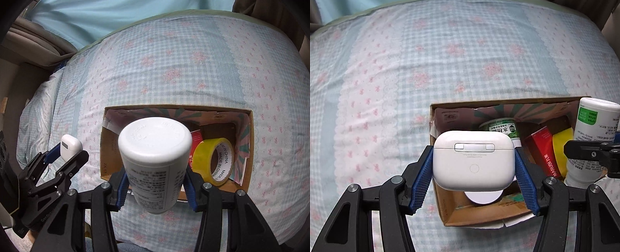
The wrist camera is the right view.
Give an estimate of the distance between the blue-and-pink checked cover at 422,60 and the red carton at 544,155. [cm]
The actual distance between the blue-and-pink checked cover at 422,60 and the red carton at 544,155 is close to 34.8 cm.

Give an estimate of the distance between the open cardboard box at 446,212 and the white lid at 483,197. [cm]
The actual distance between the open cardboard box at 446,212 and the white lid at 483,197 is close to 7.2 cm.

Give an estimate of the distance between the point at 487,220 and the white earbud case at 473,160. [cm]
The actual distance between the point at 487,220 and the white earbud case at 473,160 is close to 13.2 cm.

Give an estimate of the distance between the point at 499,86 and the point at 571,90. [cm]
The actual distance between the point at 499,86 and the point at 571,90 is close to 21.6 cm.

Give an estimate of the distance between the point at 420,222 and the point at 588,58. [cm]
The actual distance between the point at 420,222 and the point at 588,58 is close to 69.0 cm.

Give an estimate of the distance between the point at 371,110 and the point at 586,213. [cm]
The actual distance between the point at 371,110 and the point at 586,213 is close to 38.5 cm.

